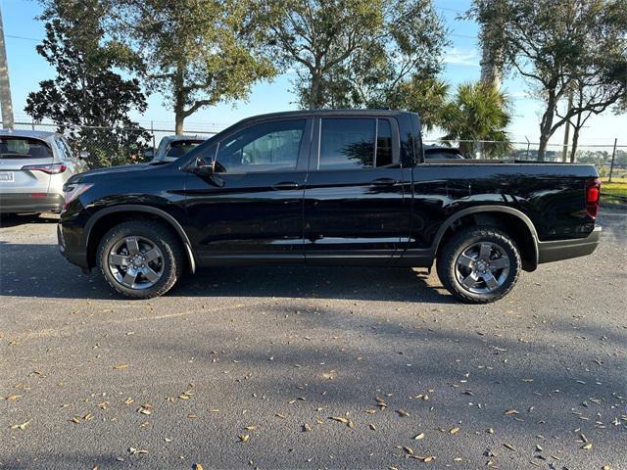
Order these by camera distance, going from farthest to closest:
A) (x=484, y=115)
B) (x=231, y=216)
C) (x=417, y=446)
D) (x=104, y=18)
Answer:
(x=484, y=115)
(x=104, y=18)
(x=231, y=216)
(x=417, y=446)

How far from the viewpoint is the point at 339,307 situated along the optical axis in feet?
15.7

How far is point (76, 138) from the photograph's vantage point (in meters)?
16.4

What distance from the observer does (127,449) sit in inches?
101

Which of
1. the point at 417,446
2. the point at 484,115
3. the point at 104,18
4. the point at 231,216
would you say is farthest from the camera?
the point at 484,115

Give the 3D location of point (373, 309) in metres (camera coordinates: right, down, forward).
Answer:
(0.61, 0.75, 4.75)

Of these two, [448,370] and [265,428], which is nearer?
[265,428]

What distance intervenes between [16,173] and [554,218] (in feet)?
27.3

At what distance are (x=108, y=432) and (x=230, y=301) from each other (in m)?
2.33

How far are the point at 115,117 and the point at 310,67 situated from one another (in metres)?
7.87

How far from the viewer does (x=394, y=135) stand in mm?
4793

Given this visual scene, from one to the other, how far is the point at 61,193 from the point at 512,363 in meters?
7.78

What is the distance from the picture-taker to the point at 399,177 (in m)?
4.70

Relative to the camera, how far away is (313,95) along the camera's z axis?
679 inches

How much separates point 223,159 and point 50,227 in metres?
5.95

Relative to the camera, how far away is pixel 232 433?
2.72m

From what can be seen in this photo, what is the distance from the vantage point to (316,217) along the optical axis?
15.5 ft

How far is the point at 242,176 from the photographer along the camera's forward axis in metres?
4.71

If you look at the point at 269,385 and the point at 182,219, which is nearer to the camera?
the point at 269,385

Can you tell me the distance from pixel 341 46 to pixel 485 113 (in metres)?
5.79

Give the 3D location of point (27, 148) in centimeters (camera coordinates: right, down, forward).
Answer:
(-504, -153, 833)

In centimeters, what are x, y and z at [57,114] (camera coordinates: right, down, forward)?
(-986, -466, 1817)

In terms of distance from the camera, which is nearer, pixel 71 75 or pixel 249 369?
pixel 249 369
